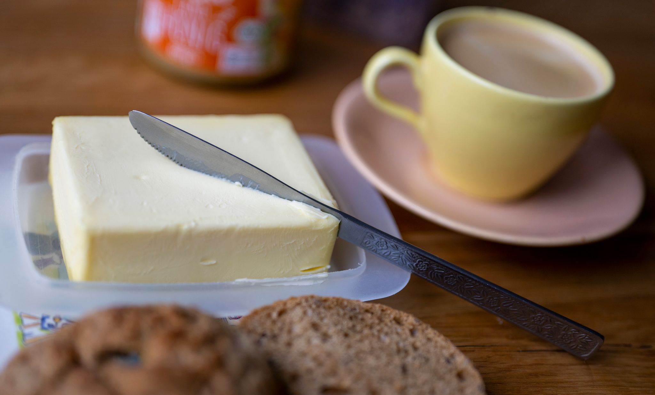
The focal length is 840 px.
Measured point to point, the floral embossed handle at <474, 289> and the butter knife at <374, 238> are 42 mm apart.
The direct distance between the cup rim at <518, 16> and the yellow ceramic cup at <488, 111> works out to 77 mm.
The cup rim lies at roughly 408 mm from the camera.
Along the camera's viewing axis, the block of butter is 299 mm out.
